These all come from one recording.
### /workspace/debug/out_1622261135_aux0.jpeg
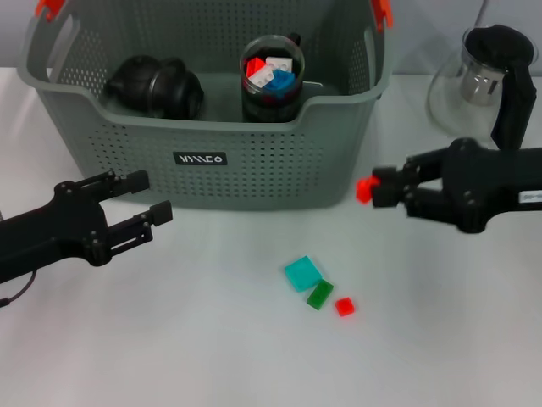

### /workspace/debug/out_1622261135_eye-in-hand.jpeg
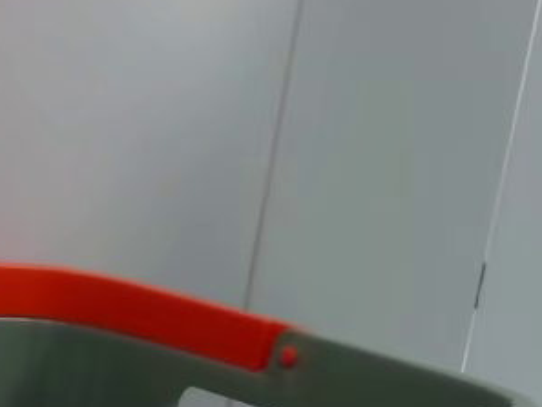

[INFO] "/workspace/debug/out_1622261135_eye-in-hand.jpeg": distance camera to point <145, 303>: 50.4 centimeters.
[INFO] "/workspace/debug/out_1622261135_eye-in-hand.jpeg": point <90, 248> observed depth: 56.5 centimeters.
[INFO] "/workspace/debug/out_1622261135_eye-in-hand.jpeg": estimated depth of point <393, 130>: 79.3 centimeters.
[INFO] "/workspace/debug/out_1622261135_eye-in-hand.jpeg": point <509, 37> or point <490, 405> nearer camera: Point <490, 405>.
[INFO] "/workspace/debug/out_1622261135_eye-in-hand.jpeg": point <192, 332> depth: 49.0 centimeters.
